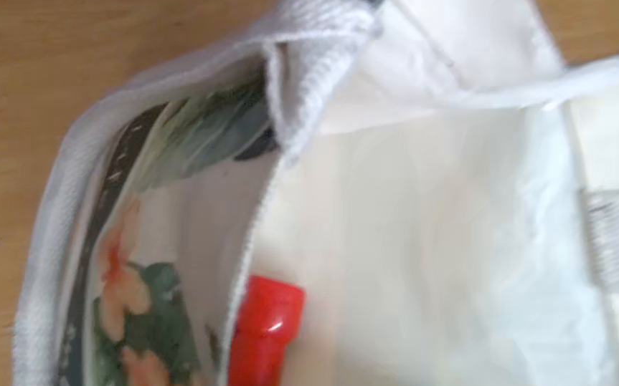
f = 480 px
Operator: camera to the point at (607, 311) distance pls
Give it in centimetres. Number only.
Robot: 23.3
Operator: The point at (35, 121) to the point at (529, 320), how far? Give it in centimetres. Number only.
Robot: 35.2
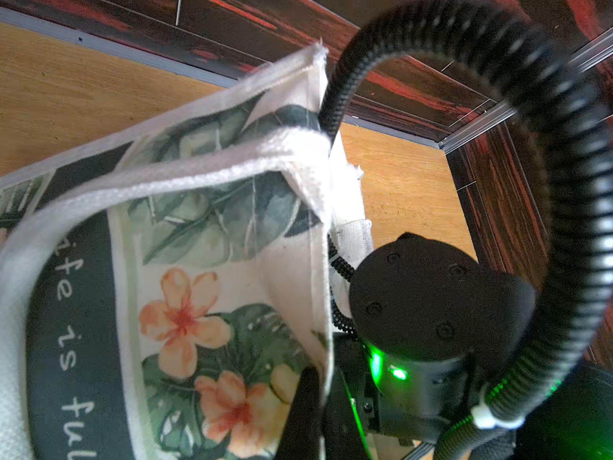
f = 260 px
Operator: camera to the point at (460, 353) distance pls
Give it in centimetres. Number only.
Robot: 9.1
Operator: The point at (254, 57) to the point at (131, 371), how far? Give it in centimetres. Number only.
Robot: 43.3
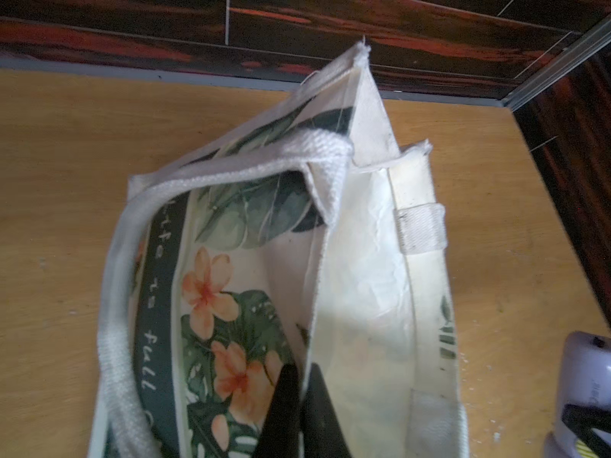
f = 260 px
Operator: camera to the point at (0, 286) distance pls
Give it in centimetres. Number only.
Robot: 25.4
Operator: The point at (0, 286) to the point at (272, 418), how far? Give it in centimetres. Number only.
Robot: 36.3
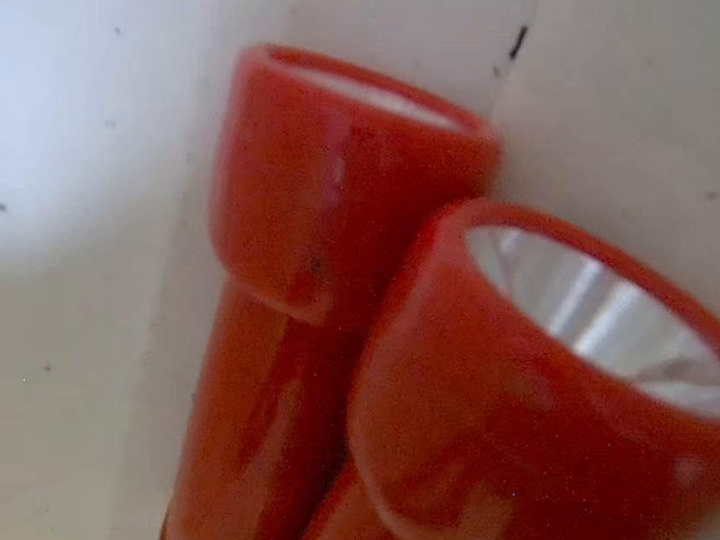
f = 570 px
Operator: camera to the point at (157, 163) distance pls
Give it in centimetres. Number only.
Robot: 10.9
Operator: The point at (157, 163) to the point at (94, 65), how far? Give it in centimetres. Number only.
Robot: 1.9
